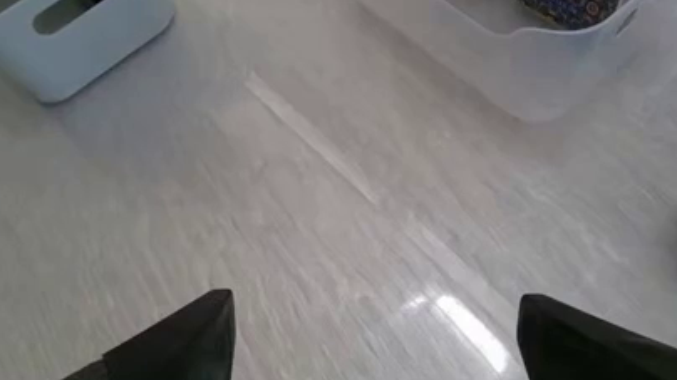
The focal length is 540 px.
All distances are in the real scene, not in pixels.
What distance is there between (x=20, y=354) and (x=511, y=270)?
0.936 ft

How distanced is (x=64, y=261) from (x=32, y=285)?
0.024 m

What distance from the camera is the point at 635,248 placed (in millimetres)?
281

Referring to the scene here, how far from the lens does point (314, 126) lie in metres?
0.354

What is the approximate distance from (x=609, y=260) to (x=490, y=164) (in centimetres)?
8.2

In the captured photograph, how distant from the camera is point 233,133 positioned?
36.2 centimetres

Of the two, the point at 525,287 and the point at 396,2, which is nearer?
the point at 525,287

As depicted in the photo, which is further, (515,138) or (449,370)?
(515,138)

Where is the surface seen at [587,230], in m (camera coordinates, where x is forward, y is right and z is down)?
(0.290, 0.133, 0.022)

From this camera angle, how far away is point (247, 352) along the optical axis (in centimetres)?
28.7

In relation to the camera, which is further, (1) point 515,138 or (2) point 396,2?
(2) point 396,2

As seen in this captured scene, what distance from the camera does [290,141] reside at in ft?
1.151

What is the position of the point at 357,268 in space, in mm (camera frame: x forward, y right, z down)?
(301, 11, 44)

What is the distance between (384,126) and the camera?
1.131 feet

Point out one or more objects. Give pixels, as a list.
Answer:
- clear tray [573, 42]

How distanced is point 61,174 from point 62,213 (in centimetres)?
3.2

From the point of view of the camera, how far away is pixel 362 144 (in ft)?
1.116

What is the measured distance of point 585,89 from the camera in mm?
333
